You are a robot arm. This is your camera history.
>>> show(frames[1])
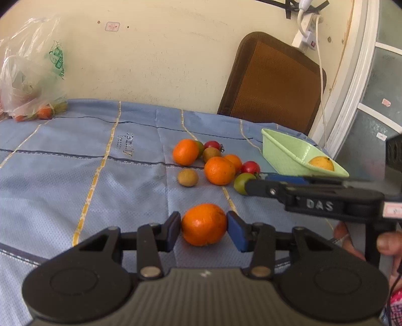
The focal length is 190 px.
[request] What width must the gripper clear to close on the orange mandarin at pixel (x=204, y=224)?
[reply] Approx. 3.4 centimetres
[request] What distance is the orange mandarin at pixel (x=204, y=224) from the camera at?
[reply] Approx. 13.1 centimetres
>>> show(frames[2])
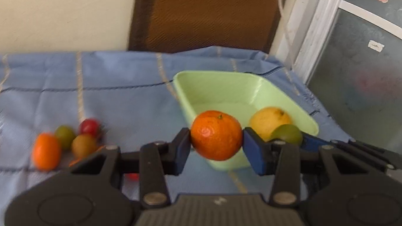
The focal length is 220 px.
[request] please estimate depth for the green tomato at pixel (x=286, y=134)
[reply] Approx. 18.4 centimetres
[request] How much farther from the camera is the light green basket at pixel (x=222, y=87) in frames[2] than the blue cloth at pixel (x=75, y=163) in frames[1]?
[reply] 17.4 centimetres
